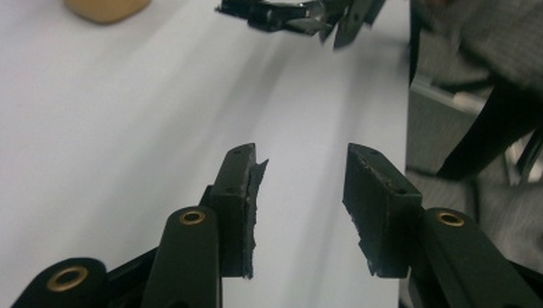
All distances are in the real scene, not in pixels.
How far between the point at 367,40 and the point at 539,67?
0.165 meters

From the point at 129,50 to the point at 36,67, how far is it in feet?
0.231

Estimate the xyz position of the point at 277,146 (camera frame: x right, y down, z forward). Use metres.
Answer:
(0.005, -0.006, 0.245)

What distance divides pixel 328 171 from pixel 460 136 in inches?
45.88

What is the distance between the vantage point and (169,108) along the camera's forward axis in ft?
0.799

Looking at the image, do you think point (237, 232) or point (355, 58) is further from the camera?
point (355, 58)

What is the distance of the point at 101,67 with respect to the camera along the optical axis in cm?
25.2

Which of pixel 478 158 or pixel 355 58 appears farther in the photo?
pixel 478 158

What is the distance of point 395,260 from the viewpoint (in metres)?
0.077

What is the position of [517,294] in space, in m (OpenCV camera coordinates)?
(0.040, 0.023, 0.048)

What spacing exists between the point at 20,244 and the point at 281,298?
15.7 centimetres

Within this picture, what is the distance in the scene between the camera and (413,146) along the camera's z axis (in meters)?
1.097

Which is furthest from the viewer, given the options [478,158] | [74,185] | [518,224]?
[478,158]

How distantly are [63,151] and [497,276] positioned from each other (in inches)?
9.52

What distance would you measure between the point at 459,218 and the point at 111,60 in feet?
0.914

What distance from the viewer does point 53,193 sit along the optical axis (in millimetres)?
193

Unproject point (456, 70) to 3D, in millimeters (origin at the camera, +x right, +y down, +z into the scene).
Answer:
(849, -385, 1354)

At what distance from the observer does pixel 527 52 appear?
0.903ft

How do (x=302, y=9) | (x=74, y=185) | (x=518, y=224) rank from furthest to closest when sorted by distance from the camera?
1. (x=518, y=224)
2. (x=74, y=185)
3. (x=302, y=9)

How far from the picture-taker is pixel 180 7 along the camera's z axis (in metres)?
0.313

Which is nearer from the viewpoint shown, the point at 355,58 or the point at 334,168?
the point at 334,168

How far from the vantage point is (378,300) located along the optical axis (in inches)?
7.86

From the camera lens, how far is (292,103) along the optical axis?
27.3 centimetres
